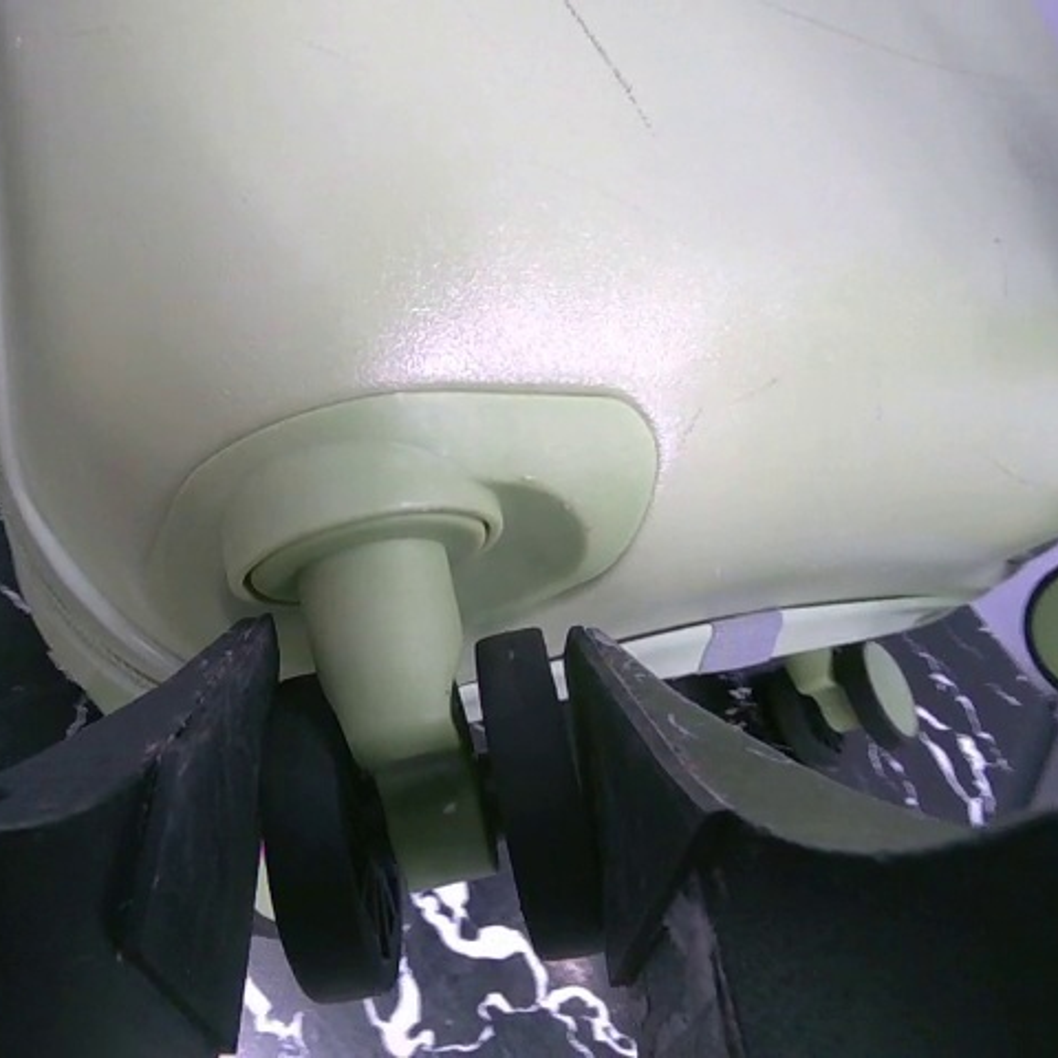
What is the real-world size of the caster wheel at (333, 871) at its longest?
4.6 cm
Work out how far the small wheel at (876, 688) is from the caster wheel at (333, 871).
32.7 cm
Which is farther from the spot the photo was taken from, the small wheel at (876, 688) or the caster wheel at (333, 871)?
the small wheel
